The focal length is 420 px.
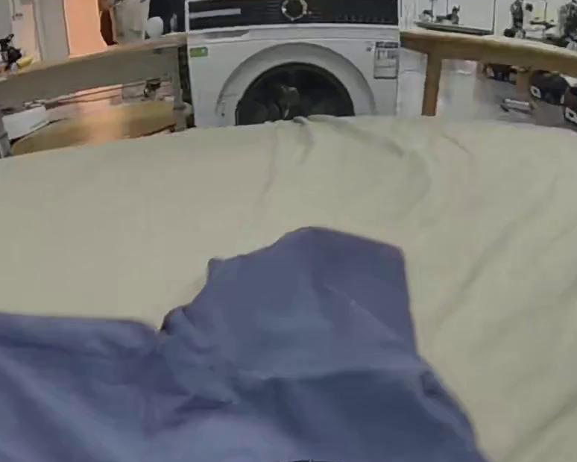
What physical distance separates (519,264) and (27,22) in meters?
6.54

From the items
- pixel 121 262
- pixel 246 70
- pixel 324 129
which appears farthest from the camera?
pixel 246 70

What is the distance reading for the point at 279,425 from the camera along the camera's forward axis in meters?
0.19

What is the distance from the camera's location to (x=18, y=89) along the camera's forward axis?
1.22 m

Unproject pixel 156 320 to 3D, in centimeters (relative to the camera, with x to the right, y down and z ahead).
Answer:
(-9.7, 6.3, 29.5)

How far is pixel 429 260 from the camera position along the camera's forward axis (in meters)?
0.35

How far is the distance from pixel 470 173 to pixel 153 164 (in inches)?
17.77

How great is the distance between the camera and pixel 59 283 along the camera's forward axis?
34.2 centimetres

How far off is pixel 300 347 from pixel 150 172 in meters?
0.44

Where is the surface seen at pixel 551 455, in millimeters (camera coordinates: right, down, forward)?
(143, 118, 178)

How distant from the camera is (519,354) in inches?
9.66

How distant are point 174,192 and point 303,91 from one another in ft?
2.57

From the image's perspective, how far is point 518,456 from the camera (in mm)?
181

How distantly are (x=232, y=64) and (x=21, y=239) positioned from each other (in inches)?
33.09

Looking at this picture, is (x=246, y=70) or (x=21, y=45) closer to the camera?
(x=246, y=70)

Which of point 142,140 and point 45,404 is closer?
point 45,404

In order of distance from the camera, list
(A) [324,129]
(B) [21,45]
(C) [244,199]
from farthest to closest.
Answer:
(B) [21,45] > (A) [324,129] > (C) [244,199]

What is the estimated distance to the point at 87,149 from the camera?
75.1cm

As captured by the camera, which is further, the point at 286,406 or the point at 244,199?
the point at 244,199

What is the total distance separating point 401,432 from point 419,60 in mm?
1222

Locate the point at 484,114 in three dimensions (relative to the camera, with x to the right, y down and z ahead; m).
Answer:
(1.850, -1.150, 3.693)

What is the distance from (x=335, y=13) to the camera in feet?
3.46

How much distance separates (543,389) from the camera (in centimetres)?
21.8
